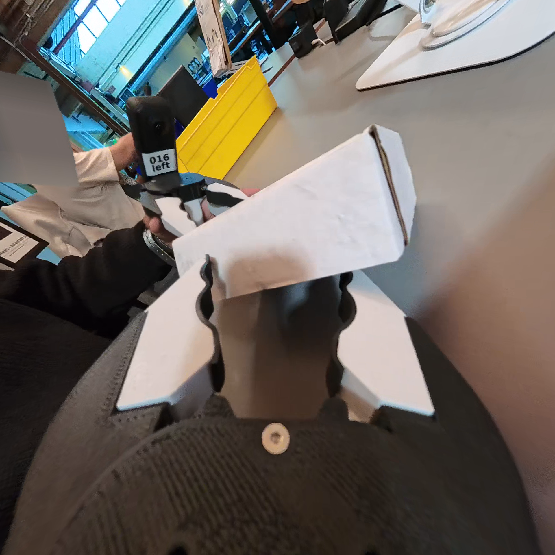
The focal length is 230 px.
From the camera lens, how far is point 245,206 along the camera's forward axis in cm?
11.9

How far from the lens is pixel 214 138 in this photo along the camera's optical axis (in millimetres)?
498

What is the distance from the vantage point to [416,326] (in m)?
0.08

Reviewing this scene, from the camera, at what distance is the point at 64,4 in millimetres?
3795

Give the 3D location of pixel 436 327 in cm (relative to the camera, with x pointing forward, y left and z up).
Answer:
(13.2, -9.0, -2.8)

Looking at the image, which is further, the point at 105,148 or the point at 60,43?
the point at 60,43

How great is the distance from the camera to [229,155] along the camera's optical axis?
1.747 feet

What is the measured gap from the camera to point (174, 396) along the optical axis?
0.06 metres

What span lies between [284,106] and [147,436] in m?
0.65

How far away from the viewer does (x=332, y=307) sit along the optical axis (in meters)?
0.18

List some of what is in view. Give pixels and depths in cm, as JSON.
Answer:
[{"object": "counter", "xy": [450, 135], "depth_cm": 19.7}, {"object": "yellow plastic bin", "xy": [228, 120], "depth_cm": 50.4}, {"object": "mailer box", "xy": [315, 216], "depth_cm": 9.9}, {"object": "white rounded board", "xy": [450, 45], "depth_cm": 25.7}, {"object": "black sleeve", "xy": [90, 270], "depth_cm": 36.4}, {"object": "pale garment", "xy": [90, 195], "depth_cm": 90.1}]

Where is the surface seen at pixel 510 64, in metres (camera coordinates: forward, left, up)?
(0.197, -0.197, 0.180)

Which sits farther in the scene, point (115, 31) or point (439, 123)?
point (115, 31)

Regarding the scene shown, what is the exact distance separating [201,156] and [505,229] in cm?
51.6

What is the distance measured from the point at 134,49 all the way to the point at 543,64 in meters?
7.28

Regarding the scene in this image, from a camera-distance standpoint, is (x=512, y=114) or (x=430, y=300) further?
(x=512, y=114)

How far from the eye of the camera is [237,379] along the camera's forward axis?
20.4 cm

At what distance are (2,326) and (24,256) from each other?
2.459 feet
